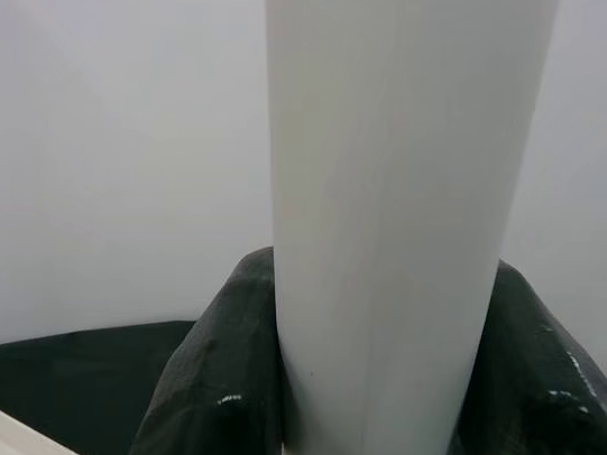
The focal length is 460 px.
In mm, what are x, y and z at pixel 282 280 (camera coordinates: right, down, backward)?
(-3, 8, -64)

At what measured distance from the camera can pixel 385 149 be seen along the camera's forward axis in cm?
5.4

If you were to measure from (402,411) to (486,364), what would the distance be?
0.014 meters

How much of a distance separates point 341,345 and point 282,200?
21 mm

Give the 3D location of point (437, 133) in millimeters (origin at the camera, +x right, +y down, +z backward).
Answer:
(16, -11, -53)

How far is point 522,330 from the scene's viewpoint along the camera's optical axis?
6.1cm

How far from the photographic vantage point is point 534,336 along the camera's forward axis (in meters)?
0.060

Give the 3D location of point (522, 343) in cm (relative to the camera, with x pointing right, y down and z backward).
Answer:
(2.9, 1.6, -5.9)

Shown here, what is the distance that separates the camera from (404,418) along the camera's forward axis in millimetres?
63

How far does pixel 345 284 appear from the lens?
0.187 ft

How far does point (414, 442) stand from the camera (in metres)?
0.065

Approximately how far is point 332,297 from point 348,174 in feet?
0.052

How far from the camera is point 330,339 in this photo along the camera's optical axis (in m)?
0.060

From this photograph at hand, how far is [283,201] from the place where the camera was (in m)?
0.061

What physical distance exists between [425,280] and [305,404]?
2.7 centimetres

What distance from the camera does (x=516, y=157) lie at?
2.29 inches
